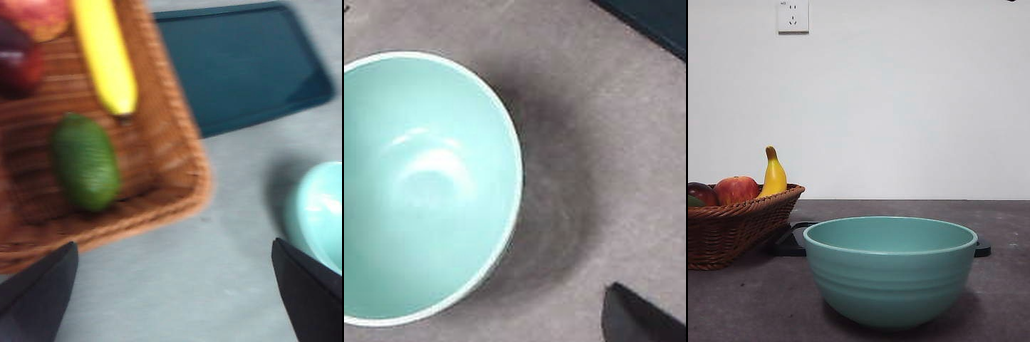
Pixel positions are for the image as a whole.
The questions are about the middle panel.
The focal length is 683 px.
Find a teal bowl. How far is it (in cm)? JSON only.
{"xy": [391, 186], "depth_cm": 35.2}
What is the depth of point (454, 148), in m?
0.34
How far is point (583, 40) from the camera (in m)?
0.34
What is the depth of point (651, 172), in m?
0.31
